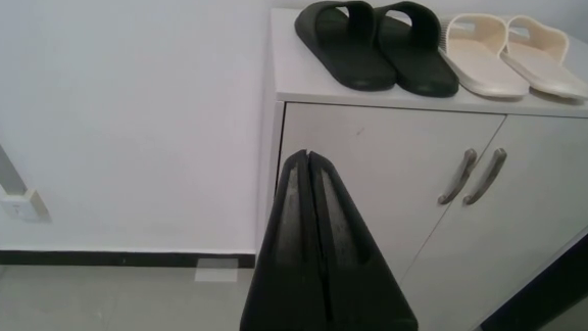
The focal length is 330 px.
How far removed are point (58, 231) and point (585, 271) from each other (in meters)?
1.032

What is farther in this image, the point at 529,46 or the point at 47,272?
the point at 47,272

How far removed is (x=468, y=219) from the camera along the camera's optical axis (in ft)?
1.394

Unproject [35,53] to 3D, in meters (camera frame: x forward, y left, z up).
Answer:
(0.477, 0.384, 0.166)

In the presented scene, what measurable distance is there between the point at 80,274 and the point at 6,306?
15.2 cm

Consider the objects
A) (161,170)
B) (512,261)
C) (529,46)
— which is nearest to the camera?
(529,46)

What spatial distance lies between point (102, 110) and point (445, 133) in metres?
0.515

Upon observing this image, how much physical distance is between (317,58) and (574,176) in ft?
1.078

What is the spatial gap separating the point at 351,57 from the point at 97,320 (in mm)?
773

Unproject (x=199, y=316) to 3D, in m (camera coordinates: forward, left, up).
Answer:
(0.754, 0.221, -0.350)

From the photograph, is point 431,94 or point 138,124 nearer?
point 431,94

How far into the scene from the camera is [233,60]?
0.512m

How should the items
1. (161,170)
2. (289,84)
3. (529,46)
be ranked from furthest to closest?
(161,170) → (529,46) → (289,84)

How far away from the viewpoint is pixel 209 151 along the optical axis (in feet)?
2.001

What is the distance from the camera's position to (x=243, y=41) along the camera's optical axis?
1.629 feet

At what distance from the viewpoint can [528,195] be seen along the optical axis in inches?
15.97

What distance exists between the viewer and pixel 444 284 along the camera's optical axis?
530 millimetres

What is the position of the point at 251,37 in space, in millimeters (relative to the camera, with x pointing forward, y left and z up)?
(494, 64, 189)

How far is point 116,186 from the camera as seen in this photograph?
25.31 inches

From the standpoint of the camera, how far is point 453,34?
1.262ft

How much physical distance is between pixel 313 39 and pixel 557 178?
1.059ft

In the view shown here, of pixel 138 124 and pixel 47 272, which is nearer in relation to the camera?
pixel 138 124

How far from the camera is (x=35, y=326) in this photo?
0.684 m
